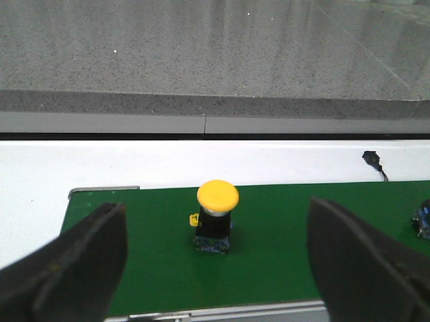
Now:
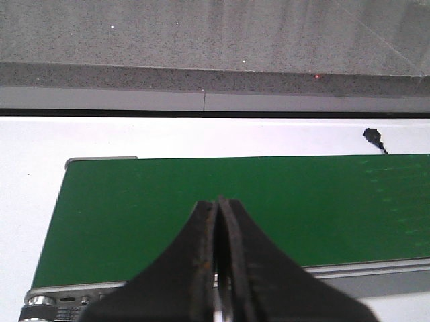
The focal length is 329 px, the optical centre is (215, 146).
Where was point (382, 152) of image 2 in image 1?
[381, 175]
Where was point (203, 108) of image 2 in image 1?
[205, 130]
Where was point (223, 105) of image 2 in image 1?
[224, 128]
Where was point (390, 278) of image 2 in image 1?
hidden
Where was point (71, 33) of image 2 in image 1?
[74, 58]
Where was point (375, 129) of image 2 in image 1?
[374, 152]
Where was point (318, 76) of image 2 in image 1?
[317, 100]
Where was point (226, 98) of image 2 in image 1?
[226, 122]
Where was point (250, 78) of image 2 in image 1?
[251, 103]
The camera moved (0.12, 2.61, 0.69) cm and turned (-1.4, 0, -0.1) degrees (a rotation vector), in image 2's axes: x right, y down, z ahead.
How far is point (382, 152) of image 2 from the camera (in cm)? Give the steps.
In image 1: (381, 175)
Lens distortion: small
Without the rotation = (381, 175) rotated by (1.4, 0, 0.1) degrees = (381, 167)
Disparity in y = 167 - 152 = 15 px
Pixels from centre = 167 - 146 = 21 px
Depth = (focal length * move down - pixels from centre * move ahead) / disparity = (329 * 2.61 - 21 * 0.69) / 15 = (858.69 - 14.49) / 15 = 844.2 / 15 = 56.3 cm
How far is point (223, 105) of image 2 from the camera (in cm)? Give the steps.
In image 1: (224, 128)
Lens distortion: small
Without the rotation = (224, 128) rotated by (1.4, 0, 0.1) degrees = (224, 120)
Disparity in y = 120 - 105 = 15 px
Pixels from centre = 120 - 146 = -26 px
Depth = (focal length * move down - pixels from centre * move ahead) / disparity = (329 * 2.61 - (-26) * 0.69) / 15 = (858.69 - (-17.94)) / 15 = 876.63 / 15 = 58.4 cm
